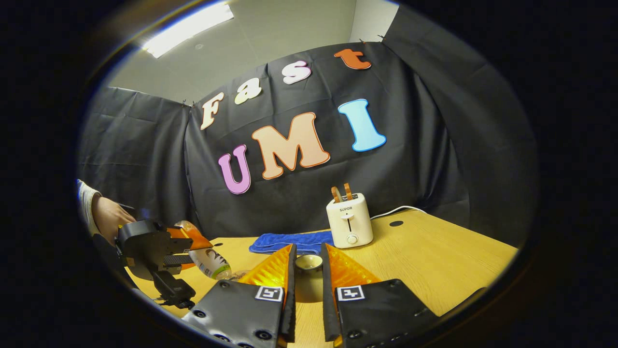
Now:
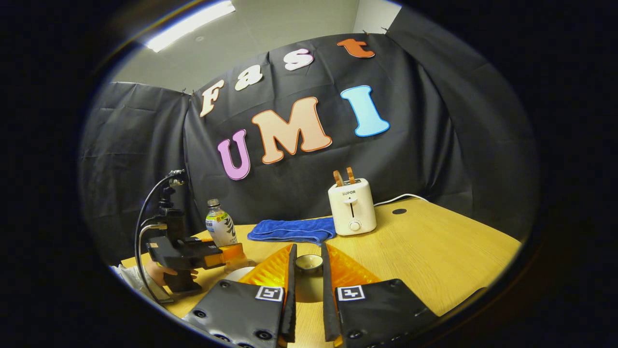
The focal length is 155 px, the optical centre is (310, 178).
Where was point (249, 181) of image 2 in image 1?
[250, 196]
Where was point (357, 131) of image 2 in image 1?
[354, 146]
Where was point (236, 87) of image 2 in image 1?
[236, 100]
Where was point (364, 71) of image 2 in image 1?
[361, 84]
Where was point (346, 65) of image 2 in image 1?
[343, 78]
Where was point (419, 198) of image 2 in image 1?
[416, 209]
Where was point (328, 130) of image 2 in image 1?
[326, 146]
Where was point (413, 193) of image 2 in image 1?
[410, 205]
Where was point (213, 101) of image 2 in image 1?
[213, 114]
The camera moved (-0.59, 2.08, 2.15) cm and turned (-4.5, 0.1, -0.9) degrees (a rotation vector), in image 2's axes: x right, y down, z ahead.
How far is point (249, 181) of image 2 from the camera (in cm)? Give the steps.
In image 1: (250, 196)
Lens distortion: small
With the camera's turn undone = (250, 196) rotated by (4.5, -0.1, 0.9) degrees = (250, 183)
Parallax in y = 183 - 181 = 2 px, too small to triangulate
Depth by eye ≈ 83.8 cm
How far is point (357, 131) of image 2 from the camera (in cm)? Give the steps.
In image 1: (354, 146)
Lens distortion: too large to triangulate
Depth by eye ≈ 68.1 cm
